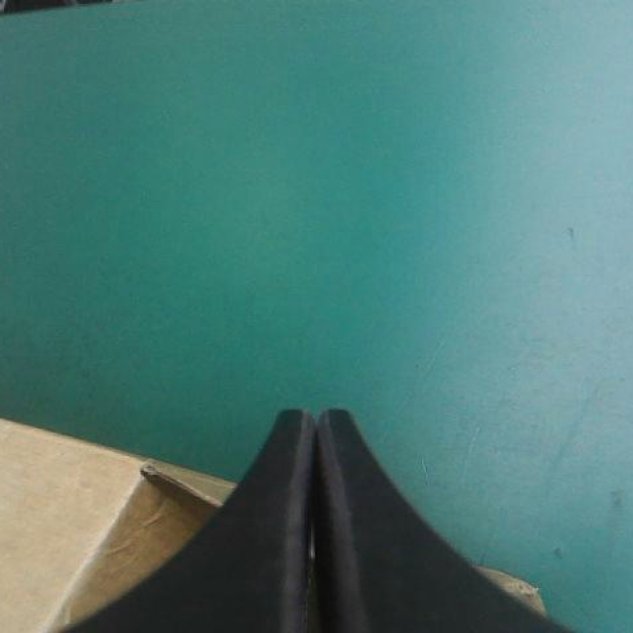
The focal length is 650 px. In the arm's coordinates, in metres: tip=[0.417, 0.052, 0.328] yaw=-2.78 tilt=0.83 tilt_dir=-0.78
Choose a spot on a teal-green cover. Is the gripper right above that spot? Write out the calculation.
Teal-green cover: at (181, 220)
Where the gripper would land: (504, 515)
Gap right in the image ~ -0.221 m
Gap up in the image ~ 0.211 m
Image right, in the arm's axes = (cos(yaw), sin(yaw)) = (cos(-2.78), sin(-2.78)) = (-0.935, -0.354)
Image up, in the arm's axes = (-sin(yaw), cos(yaw)) = (0.354, -0.935)
Move = gap right * image right + gap up * image up = -0.221 * (-0.935, -0.354) + 0.211 * (0.354, -0.935) = (0.281, -0.119) m
Target = tip + move = (0.417, 0.052) + (0.281, -0.119) = (0.698, -0.067) m
Distance to move = sqrt(0.281**2 + (-0.119)**2) = 0.305 m
Lined up (within 0.02 m)? 0.305 >= 0.02, so no
